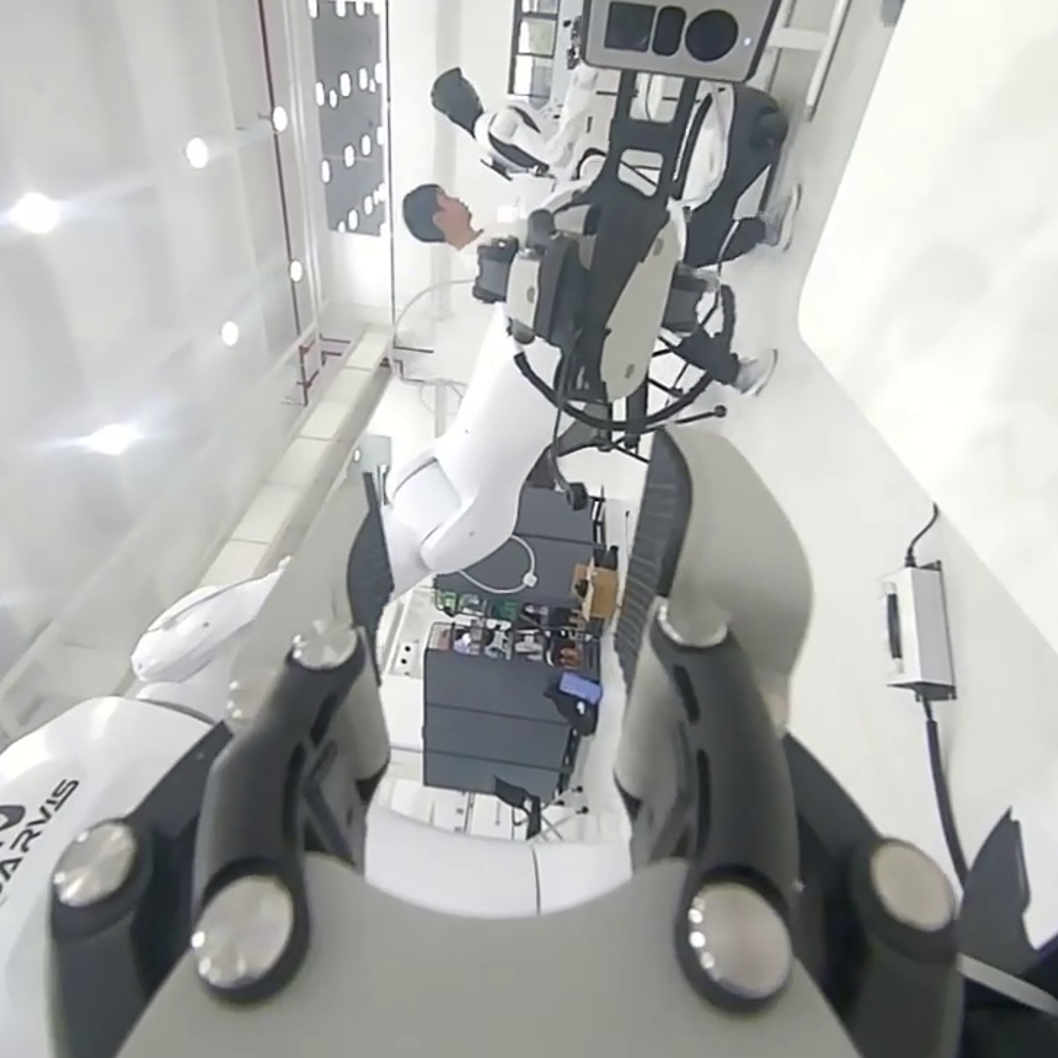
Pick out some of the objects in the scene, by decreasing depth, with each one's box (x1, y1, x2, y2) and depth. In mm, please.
1. dark gray cabinet: [423, 487, 596, 801], 4830 mm
2. white power adapter: [882, 564, 956, 700], 1348 mm

